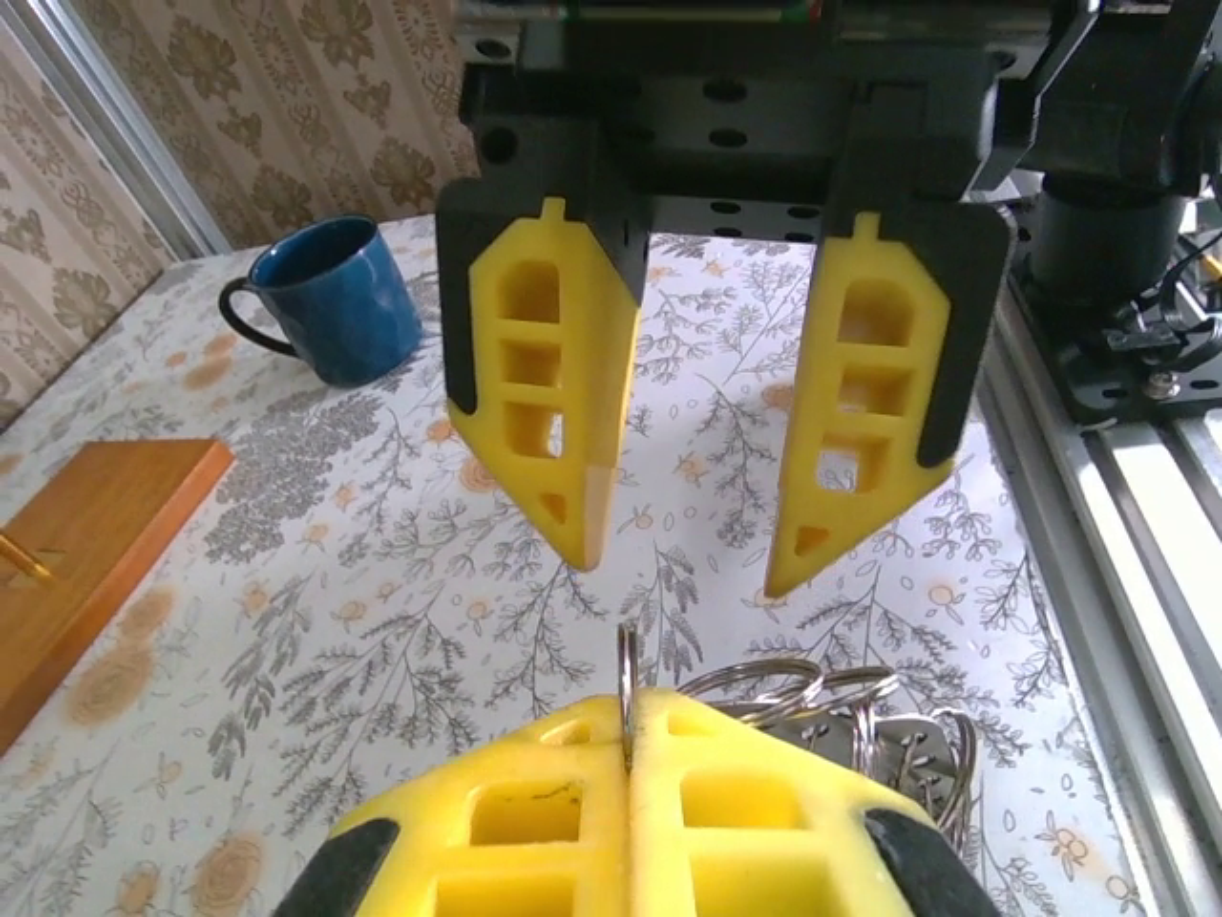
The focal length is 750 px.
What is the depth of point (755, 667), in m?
0.288
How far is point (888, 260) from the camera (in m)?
0.109
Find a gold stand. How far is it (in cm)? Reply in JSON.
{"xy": [111, 511], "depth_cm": 44.6}
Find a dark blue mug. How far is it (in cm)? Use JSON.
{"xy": [329, 281], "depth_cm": 45.0}
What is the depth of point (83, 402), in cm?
59.6
